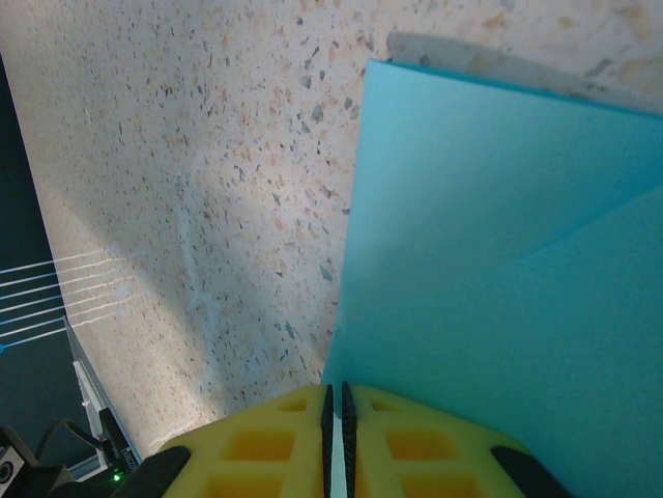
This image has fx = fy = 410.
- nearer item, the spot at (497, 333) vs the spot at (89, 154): spot at (497, 333)
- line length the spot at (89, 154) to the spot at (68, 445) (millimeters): 632
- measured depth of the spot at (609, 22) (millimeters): 45
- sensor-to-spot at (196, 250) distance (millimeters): 150
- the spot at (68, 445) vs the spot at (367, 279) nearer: spot at (367, 279)
